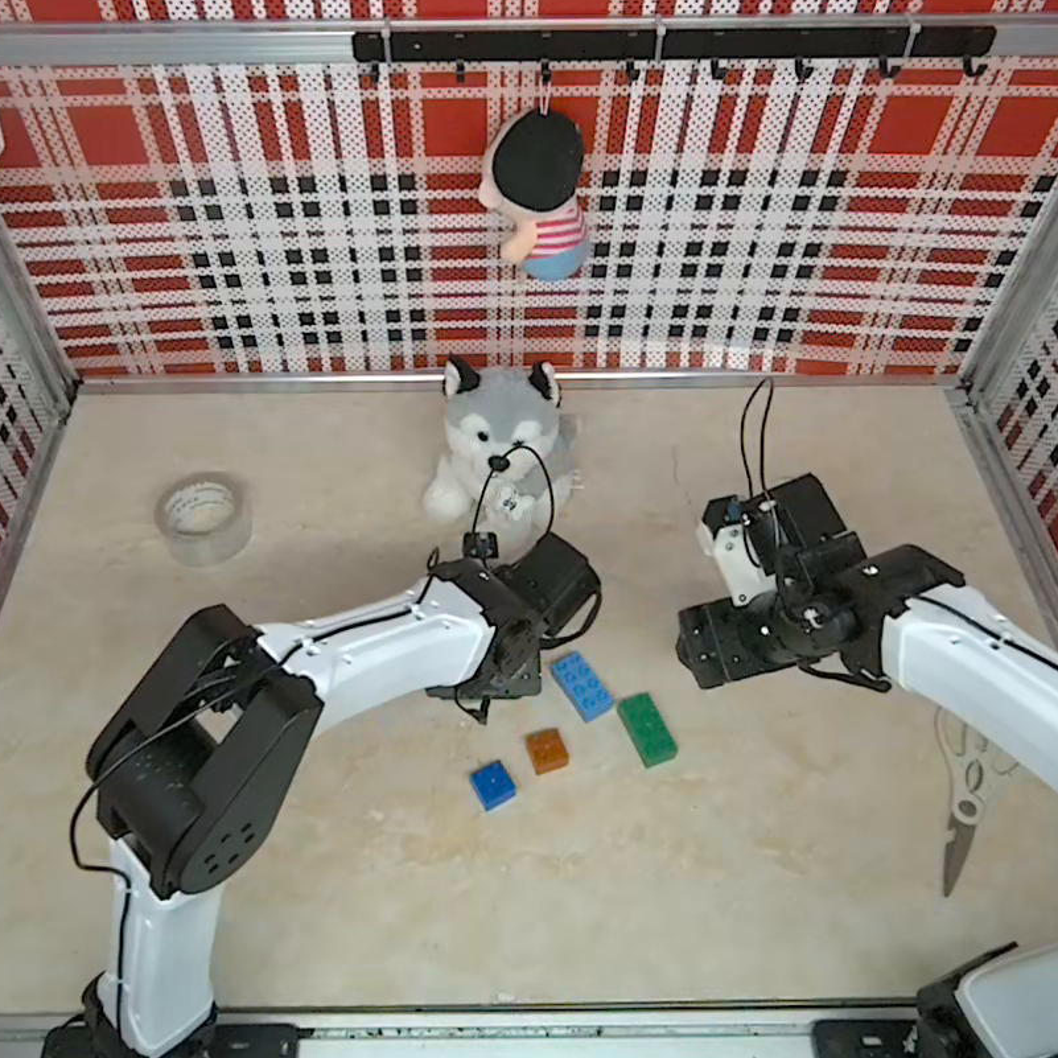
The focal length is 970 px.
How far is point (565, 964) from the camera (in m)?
0.794
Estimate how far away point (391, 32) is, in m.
0.892
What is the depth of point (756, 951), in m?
0.823
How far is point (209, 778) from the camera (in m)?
0.498
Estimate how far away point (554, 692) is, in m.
0.963
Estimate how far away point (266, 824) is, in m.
0.526
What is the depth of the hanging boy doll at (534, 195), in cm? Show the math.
Real size ≈ 16.9 cm
Edge pixels: (534, 110), (534, 280)
Size in the image = 280 - 110 = 170 px
Depth = focal length * real size / size in the image = 970 * 16.9 / 170 = 96.4 cm
